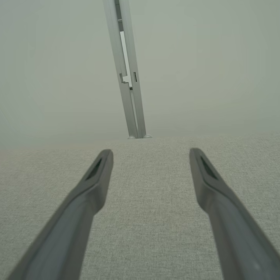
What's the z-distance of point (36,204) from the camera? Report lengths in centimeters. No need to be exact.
That's 32 centimeters.

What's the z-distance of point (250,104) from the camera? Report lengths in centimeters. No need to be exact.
That's 69 centimeters.

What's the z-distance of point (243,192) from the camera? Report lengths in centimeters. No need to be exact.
That's 28 centimeters.

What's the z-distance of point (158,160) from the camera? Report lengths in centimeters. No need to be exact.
That's 38 centimeters.

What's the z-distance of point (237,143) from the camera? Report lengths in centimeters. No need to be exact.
That's 41 centimeters.

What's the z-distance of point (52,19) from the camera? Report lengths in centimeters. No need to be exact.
That's 67 centimeters.

